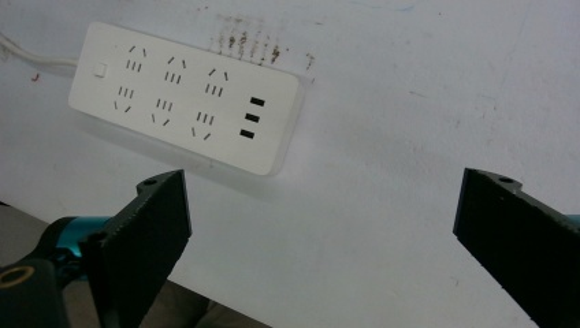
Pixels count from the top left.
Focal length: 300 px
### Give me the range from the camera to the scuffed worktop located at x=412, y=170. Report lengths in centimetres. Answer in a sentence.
From where the picture was taken, the scuffed worktop located at x=412, y=170 is about 24.6 cm away.

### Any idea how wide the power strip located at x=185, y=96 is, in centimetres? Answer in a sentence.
A gripper closing on the power strip located at x=185, y=96 needs an opening of about 8.6 cm.

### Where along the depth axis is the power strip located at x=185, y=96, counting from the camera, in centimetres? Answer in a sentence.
The power strip located at x=185, y=96 lies at roughly 25.8 cm from the camera.

